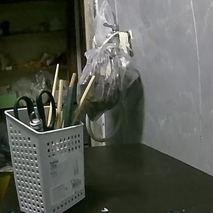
[request] How much more distant than the black table at (165,189) is the point at (98,122)?
[reply] by 0.724 m
[request] What's the camera depth reading for the doorway at (22,64)?
[reply] 2.304 m.
[request] What is the true 3D distance from the doorway at (22,64) to the black table at (165,189)?
[reply] Roughly 2.193 m in a straight line.
[request] If you stretched a string from the point at (171,117) straight to the point at (18,163), how long would it be?
[reply] Just about 0.515 m.
[request] Which is farther away in this picture, the point at (158,39) or the point at (116,46)?
[reply] The point at (116,46) is the farther one.
[request] Identify the one closer to the camera: the point at (171,117) or the point at (18,163).
[reply] The point at (18,163) is nearer the lens.
[request] Please determine whether the point at (118,205) is closer to the camera than the point at (117,146). Return a boolean.
[reply] True
